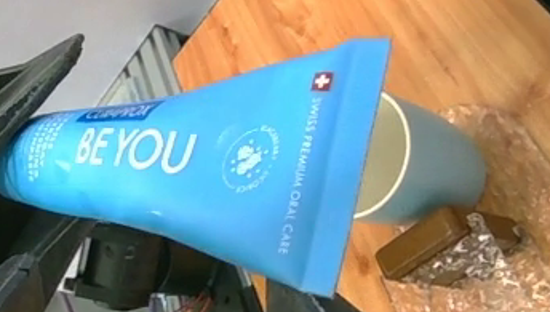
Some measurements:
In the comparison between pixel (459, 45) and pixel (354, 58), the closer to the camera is pixel (354, 58).
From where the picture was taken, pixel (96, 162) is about 6.4in away.
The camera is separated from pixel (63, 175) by 6.7in.
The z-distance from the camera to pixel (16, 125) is 7.6in.
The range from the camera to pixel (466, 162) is 18.1in.
